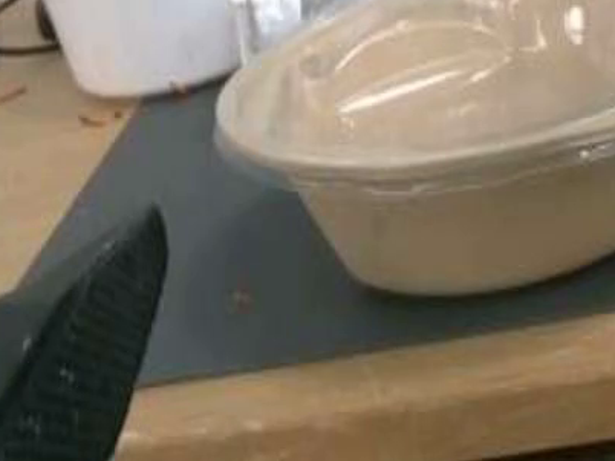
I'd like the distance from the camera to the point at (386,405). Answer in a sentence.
In this image, the depth of the point at (386,405) is roughly 25.4 centimeters.
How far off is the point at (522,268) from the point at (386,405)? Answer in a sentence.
The Euclidean distance from the point at (386,405) to the point at (522,268) measures 6.0 centimeters.
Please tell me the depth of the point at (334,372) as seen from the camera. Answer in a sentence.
The distance between the camera and the point at (334,372) comes out to 27.2 centimeters.
